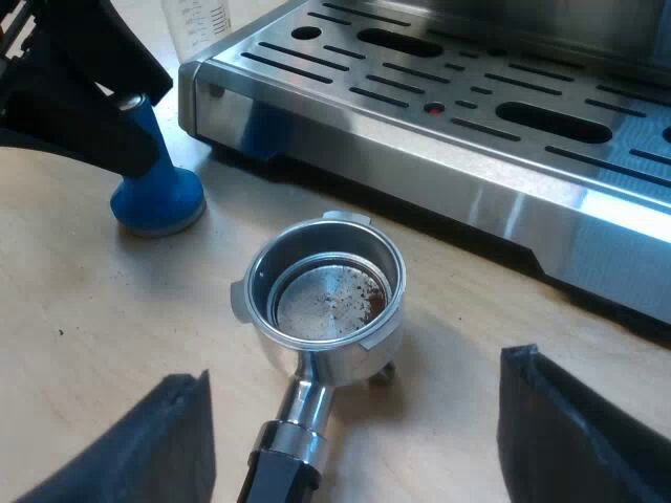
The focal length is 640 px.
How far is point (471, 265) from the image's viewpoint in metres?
0.326

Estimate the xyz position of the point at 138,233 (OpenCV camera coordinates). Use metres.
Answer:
(-0.113, -0.017, 0.354)

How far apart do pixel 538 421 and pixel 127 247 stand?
294 millimetres

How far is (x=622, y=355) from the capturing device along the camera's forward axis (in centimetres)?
28.1

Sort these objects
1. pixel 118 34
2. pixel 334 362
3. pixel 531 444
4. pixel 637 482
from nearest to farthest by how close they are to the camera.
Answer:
1. pixel 637 482
2. pixel 531 444
3. pixel 334 362
4. pixel 118 34

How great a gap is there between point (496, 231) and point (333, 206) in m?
0.102

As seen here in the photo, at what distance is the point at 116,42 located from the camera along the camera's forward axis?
1.048 feet

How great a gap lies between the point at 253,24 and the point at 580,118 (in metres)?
0.219

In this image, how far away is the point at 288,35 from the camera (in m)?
0.395

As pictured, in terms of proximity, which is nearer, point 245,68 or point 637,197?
point 637,197

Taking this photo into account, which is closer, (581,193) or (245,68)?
(581,193)

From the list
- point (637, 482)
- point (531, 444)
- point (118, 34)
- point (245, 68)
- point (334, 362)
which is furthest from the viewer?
point (245, 68)

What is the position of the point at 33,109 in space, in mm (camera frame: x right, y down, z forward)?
(-131, -65, 271)

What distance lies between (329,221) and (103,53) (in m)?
0.157

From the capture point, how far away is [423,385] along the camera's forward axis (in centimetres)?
27.7

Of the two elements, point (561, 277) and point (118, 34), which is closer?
point (561, 277)

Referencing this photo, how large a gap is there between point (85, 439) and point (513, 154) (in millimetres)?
224

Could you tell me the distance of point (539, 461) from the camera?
0.102 metres

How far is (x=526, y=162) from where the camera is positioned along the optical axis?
290mm

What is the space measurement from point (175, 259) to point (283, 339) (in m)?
0.142

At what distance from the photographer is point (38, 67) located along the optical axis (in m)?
0.266

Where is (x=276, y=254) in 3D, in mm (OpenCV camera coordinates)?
(-27, -4, 251)

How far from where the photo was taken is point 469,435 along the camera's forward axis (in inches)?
10.19
